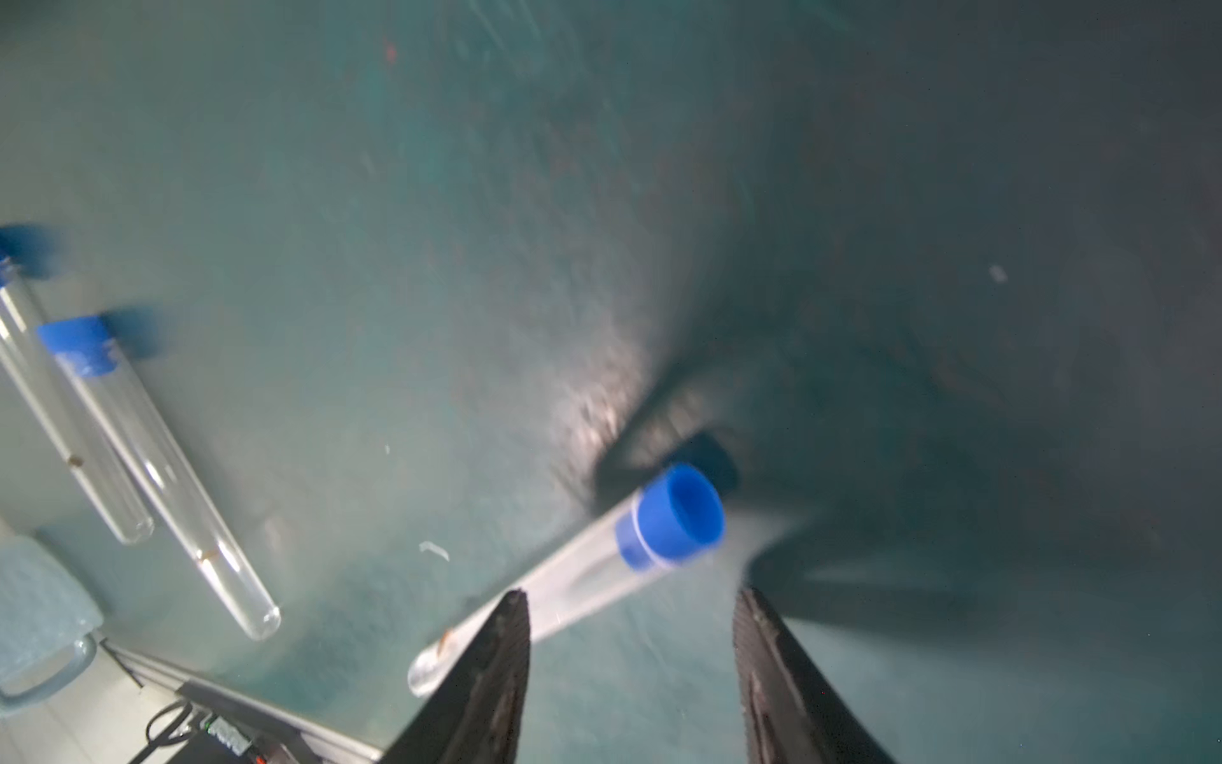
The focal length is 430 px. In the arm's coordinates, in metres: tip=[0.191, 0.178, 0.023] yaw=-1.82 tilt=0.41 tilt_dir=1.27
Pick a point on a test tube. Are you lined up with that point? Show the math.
Test tube: at (154, 459)
Going straight down, the gripper lands at: (642, 581)
Error right in the image ≈ -0.225 m
Error up in the image ≈ -0.026 m (measured parallel to the ground, though from here the point appears above the landing spot)
Image right, in the arm's axes = (cos(yaw), sin(yaw)) = (cos(-1.82), sin(-1.82)) = (-0.247, -0.969)
Image up, in the arm's axes = (-sin(yaw), cos(yaw)) = (0.969, -0.247)
Move = error right × image right + error up × image up = -0.225 × (-0.247, -0.969) + (-0.026) × (0.969, -0.247) = (0.030, 0.224) m
Goal = tip + move = (0.191, 0.178) + (0.030, 0.224) = (0.221, 0.402) m
Length of the move = √(0.030² + 0.224²) = 0.226 m
Lined up (within 0.02 m)? 0.226 ≥ 0.02, so no
